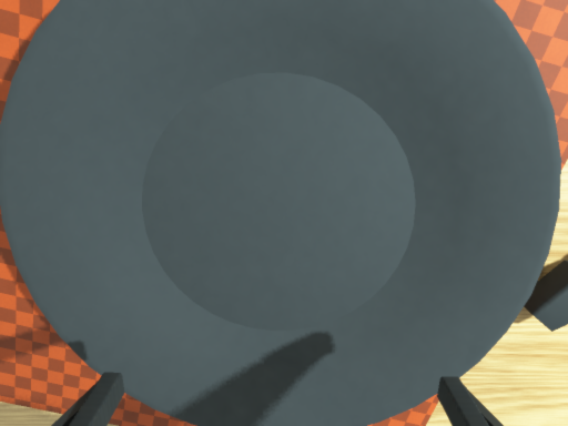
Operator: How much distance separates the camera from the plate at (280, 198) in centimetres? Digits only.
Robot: 14.9
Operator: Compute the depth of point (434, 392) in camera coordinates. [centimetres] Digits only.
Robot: 15.6
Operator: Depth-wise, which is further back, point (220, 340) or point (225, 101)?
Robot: point (220, 340)
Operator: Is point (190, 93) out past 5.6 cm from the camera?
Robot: Yes
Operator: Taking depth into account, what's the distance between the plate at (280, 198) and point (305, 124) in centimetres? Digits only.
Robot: 3.1
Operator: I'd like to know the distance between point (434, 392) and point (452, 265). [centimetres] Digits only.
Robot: 5.5
